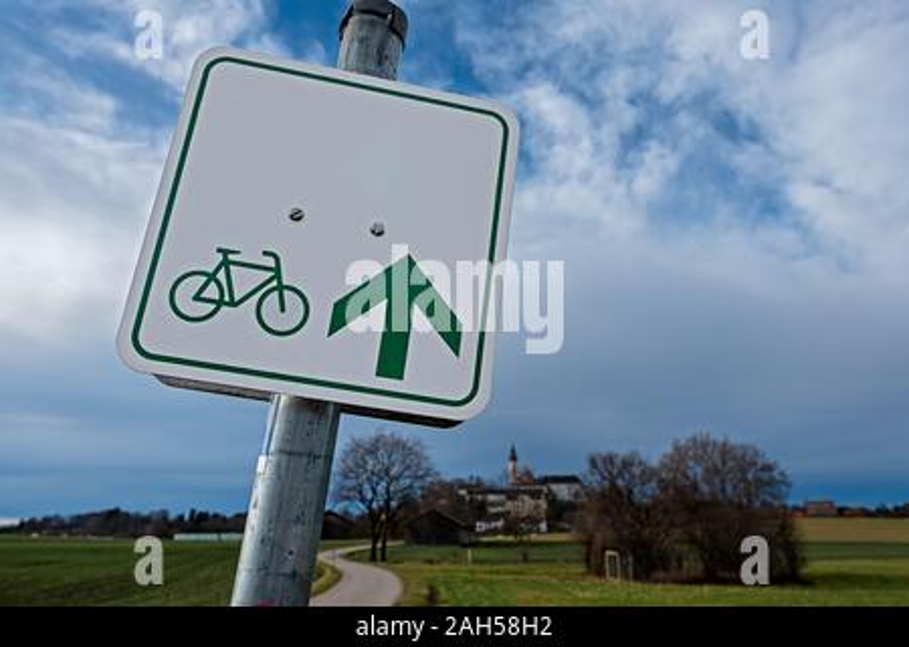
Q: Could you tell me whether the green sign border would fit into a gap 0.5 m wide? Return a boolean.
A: True
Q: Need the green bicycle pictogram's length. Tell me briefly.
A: Probably 0.114 m.
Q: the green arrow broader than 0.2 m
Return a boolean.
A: False
